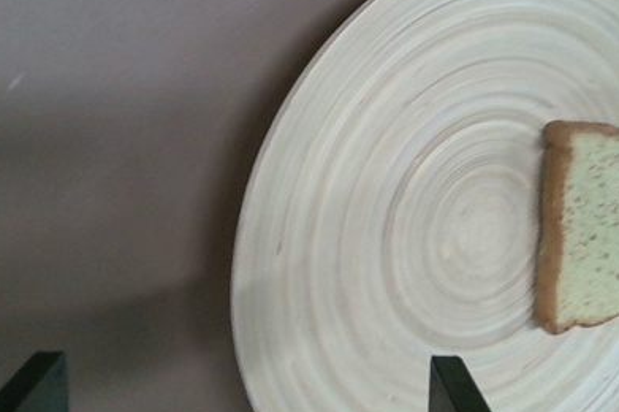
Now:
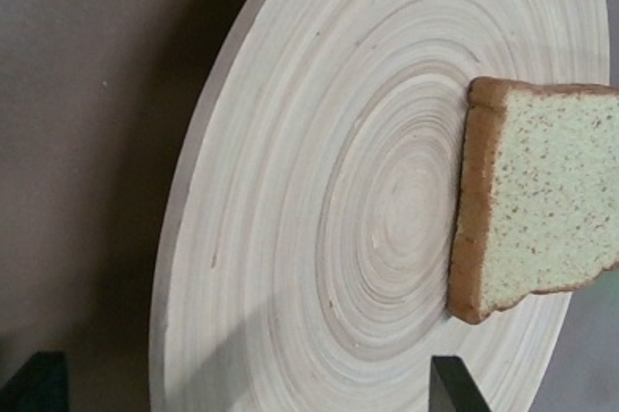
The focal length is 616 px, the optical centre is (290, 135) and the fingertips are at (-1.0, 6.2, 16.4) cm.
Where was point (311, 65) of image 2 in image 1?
[359, 122]
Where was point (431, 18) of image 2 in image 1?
[489, 77]
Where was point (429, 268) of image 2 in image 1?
[510, 281]
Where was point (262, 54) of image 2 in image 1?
[306, 118]
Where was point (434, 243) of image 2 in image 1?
[515, 260]
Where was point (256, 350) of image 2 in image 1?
[323, 316]
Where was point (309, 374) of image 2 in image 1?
[377, 345]
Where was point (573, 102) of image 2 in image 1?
out of view
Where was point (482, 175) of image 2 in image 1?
[553, 205]
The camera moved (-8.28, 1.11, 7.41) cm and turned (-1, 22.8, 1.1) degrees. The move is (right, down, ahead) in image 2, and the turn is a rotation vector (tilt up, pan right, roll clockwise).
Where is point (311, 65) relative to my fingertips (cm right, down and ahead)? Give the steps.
In image 1: (359, 122)
Lens distortion: small
With the camera's turn undone = (359, 122) rotated by (1, -22.8, -1.1) degrees = (108, 112)
Disparity in x = 108 − 311 = -203 px
Pixels from centre = 108 − 290 = -182 px
Depth = (focal length × move right − pixels from centre × move ahead) / disparity = (616 × (-8.28) − (-182) × 7.41) / (-203) = (-5100.48 − (-1348.62)) / (-203) = -3751.86 / (-203) = 18.5 cm
Right of the camera = (x − centre x) × depth / focal length = (311 − 290) × 18.5 / 616 = 0.6 cm
Down from the camera = (y − centre y) × depth / focal length = (65 − 135) × 18.5 / 616 = -2.1 cm
From the fingertips = (right, down, depth) − fingertips = (0.6, -2.1, 18.5) − (-1.0, 6.2, 16.4) = (1.6, -8.3, 2.1) cm
Between the fingers? no
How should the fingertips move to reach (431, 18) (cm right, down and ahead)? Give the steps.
In image 1: (489, 77)
Lens distortion: small
With the camera's turn undone = (489, 77) rotated by (1, -22.8, -1.1) degrees = (236, 68)
Disparity in x = 236 − 431 = -195 px
Pixels from centre = 236 − 290 = -54 px
Depth = (focal length × move right − pixels from centre × move ahead) / disparity = (616 × (-8.28) − (-54) × 7.41) / (-195) = (-5100.48 − (-400.14)) / (-195) = -4700.34 / (-195) = 24.1 cm
Right of the camera = (x − centre x) × depth / focal length = (431 − 290) × 24.1 / 616 = 5.5 cm
Down from the camera = (y − centre y) × depth / focal length = (18 − 135) × 24.1 / 616 = -4.6 cm
From the fingertips = (right, down, depth) − fingertips = (5.5, -4.6, 24.1) − (-1.0, 6.2, 16.4) = (6.5, -10.8, 7.7) cm
Between the fingers? no
